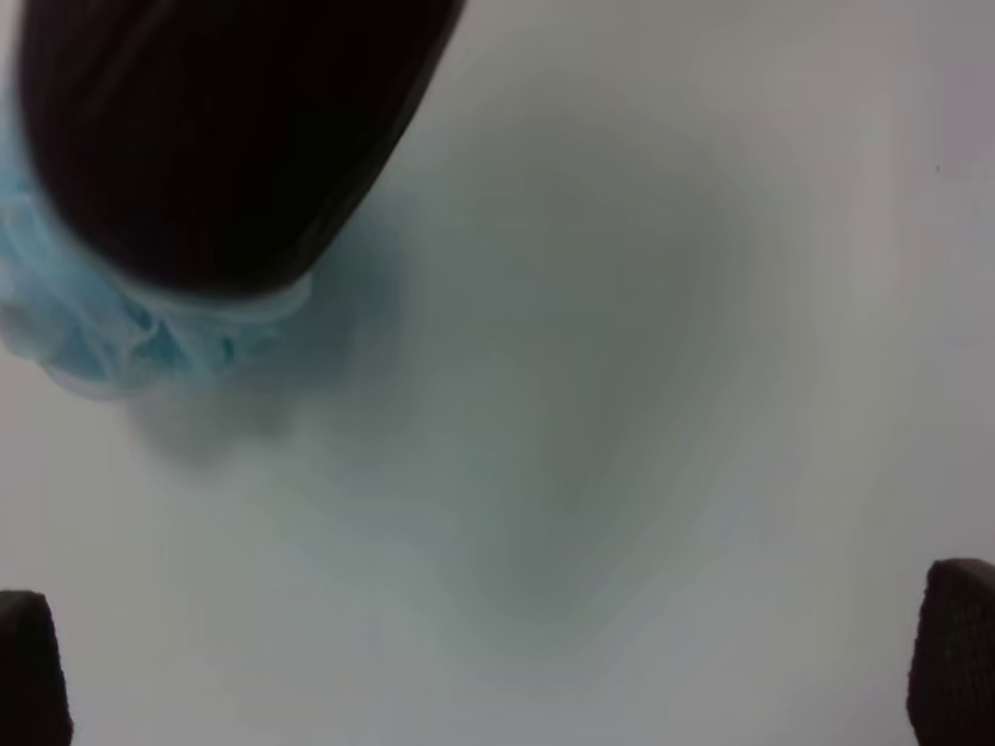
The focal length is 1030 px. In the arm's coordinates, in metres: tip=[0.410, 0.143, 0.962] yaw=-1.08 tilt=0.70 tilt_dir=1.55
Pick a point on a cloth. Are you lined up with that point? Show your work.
Cloth: at (109, 339)
Going straight down, the gripper lands at: (925, 435)
Gap right in the picture ≈ -0.234 m
Gap up in the picture ≈ 0.034 m
Picture right, in the arm's axes = (cos(yaw), sin(yaw)) = (cos(-1.08), sin(-1.08)) = (0.471, -0.882)
Picture up, in the arm's axes = (-sin(yaw), cos(yaw)) = (0.882, 0.471)
Move = gap right × picture right + gap up × picture up = -0.234 × (0.471, -0.882) + 0.034 × (0.882, 0.471) = (-0.080, 0.222) m
New position = tip + move = (0.410, 0.143) + (-0.080, 0.222) = (0.330, 0.365) m
Length of the move = √((-0.080)² + 0.222²) = 0.236 m
Lined up (within 0.02 m)? 0.236 ≥ 0.02, so no
